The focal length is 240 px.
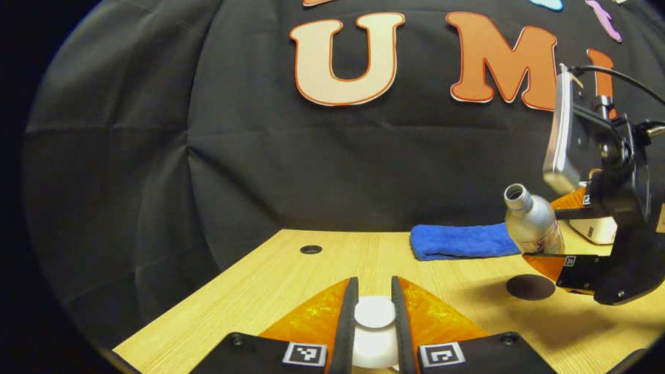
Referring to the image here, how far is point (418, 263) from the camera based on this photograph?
466mm

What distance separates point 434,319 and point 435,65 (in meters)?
0.64

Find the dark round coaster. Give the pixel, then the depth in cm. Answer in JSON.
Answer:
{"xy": [531, 286], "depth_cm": 27.3}

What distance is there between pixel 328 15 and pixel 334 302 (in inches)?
30.47

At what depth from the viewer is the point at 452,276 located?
1.273ft

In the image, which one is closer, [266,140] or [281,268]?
[281,268]

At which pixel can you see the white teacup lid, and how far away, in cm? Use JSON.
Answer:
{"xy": [374, 338], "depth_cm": 8.5}

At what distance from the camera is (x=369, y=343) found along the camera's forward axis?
8.3 centimetres

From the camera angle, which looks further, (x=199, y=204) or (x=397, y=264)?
(x=199, y=204)

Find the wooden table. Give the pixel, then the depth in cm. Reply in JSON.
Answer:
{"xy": [252, 295], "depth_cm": 36.8}

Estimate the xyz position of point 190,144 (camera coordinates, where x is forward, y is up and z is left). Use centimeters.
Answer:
(62.6, 13.9, 44.3)

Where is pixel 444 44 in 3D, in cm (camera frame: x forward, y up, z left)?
(47.1, 43.7, -28.3)

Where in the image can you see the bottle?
(533,221)

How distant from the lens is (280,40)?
595 mm

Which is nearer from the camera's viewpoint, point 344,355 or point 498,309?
point 344,355

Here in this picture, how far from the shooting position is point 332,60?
57.3cm

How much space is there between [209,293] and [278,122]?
52.4cm

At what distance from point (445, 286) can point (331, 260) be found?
261 millimetres

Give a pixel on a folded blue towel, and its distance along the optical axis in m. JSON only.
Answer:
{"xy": [462, 242], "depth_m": 0.484}

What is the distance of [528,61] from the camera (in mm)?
399

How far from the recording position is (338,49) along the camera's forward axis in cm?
55.8

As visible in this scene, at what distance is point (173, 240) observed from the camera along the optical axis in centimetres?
54.5
